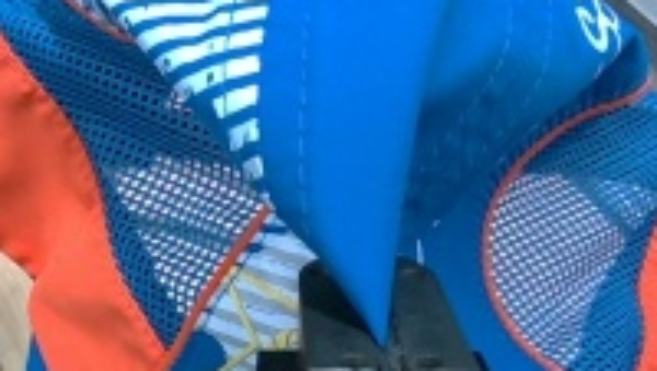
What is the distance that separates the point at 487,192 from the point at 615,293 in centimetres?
3.3

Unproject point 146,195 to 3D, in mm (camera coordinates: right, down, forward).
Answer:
(-36, 2, 141)

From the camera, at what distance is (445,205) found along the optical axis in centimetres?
13.7

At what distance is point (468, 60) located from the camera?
0.387 ft

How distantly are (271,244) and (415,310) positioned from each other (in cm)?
4.4

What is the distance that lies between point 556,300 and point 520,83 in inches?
1.71

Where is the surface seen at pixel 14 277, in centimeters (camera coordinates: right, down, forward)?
(-20.8, 6.1, 46.0)

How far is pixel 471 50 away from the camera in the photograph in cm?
11.8

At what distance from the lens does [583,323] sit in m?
0.137

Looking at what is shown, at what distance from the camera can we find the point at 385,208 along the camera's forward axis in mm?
96

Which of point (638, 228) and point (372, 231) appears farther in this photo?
point (638, 228)

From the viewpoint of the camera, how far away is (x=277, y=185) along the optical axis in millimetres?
96

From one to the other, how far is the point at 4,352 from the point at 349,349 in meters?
0.408

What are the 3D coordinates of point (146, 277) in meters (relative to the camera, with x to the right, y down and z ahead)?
(-0.036, 0.018, 0.139)

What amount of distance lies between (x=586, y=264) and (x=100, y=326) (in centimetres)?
9.8

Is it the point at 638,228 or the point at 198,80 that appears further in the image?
the point at 638,228

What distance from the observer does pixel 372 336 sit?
8.9 centimetres

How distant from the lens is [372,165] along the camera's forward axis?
3.85 inches

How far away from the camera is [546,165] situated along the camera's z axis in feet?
0.457

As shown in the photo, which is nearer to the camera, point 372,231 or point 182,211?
point 372,231
